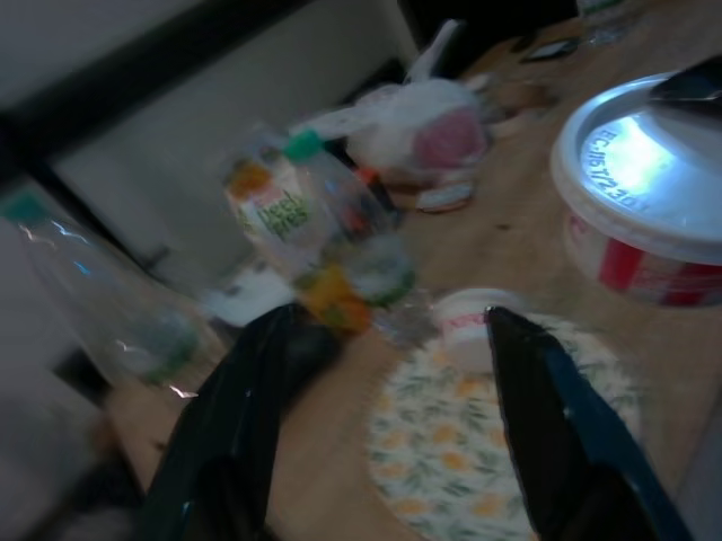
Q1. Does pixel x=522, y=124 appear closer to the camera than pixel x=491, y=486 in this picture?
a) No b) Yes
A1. a

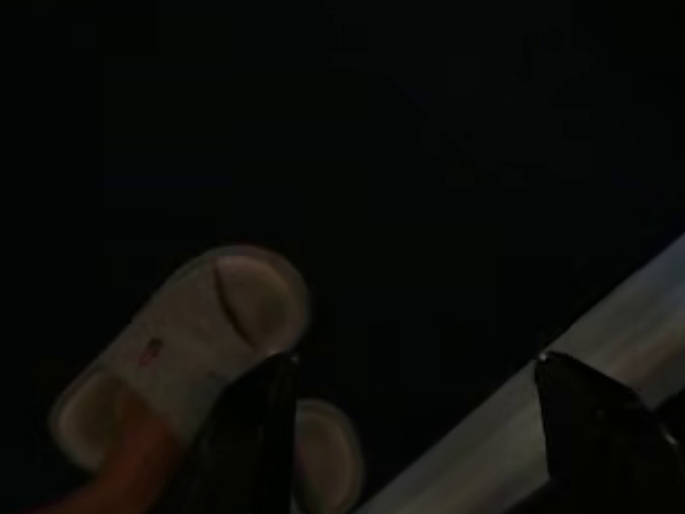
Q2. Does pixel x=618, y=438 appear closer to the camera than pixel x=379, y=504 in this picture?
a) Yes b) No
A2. a

